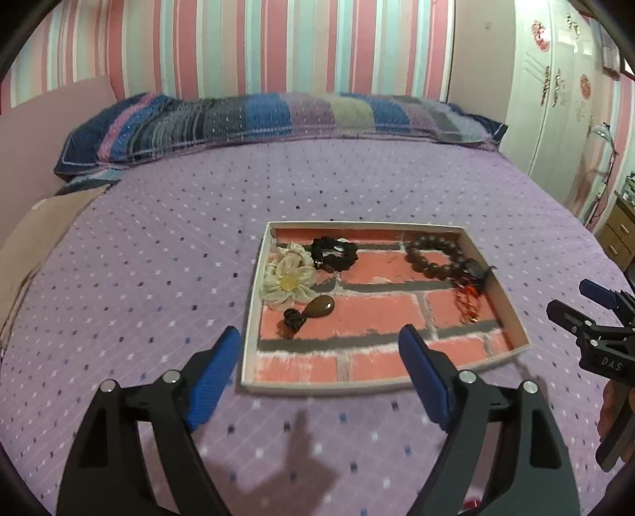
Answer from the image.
Depth check: is the spot at pixel (129, 214) in front of the tray @ (254, 313) from the camera's point of view? (Y/N) Answer: N
Quick one: depth of the spot at pixel (282, 296)? (Unit: metres) Number only. Answer: 0.28
How far from the camera would you say the spot at pixel (355, 225) is? (Unit: metres) Number only. Answer: 0.36
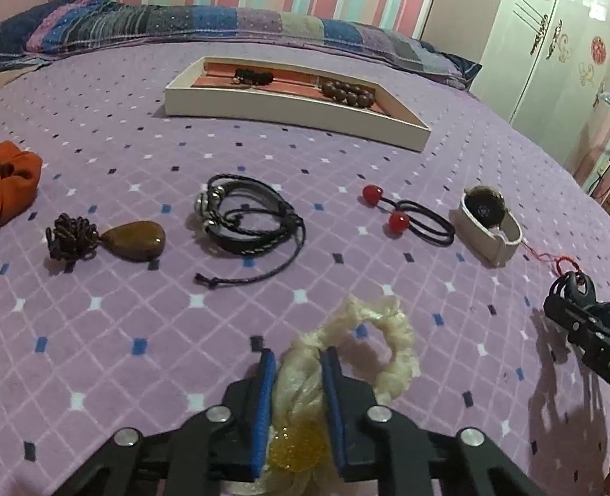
Depth check: is the pillow @ (196, 28) in front of the cream scrunchie @ (390, 342) from the camera's point of view? (Y/N) Answer: N
Quick one: depth of the brown stone pendant @ (136, 240)? (Unit: metres) Number only. Answer: 0.15
How far from the camera would you say the white tray @ (296, 111) is? (Unit: metres) Number only. Answer: 0.33
